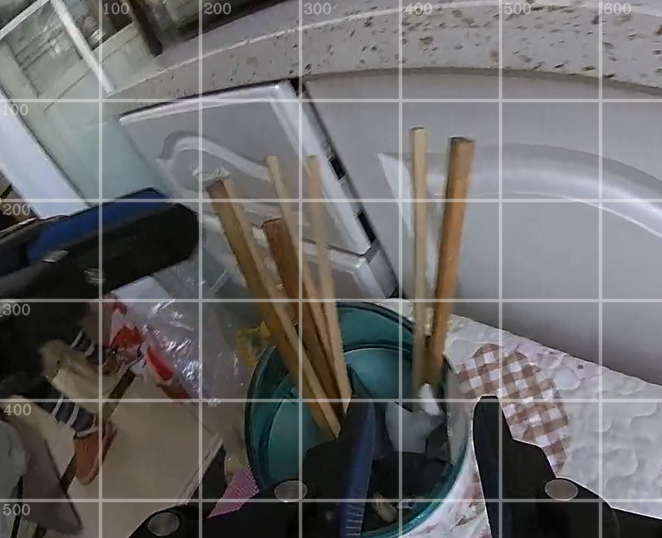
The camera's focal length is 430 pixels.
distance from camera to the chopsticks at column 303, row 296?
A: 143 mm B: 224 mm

B

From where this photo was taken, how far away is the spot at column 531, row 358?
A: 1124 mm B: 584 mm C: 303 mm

C

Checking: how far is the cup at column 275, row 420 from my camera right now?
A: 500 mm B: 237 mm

B

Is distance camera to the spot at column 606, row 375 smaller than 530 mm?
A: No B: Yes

B

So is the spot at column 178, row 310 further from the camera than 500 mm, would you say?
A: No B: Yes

B

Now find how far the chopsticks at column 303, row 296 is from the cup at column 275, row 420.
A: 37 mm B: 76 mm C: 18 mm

B

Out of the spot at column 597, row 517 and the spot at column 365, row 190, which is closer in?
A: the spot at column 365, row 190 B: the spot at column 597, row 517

B

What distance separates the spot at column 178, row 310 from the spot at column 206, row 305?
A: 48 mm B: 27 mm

A

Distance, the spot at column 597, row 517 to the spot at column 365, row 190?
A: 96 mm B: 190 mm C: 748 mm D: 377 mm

D

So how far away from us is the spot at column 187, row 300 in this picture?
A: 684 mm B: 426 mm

A

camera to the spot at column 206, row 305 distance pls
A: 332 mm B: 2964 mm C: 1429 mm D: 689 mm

D

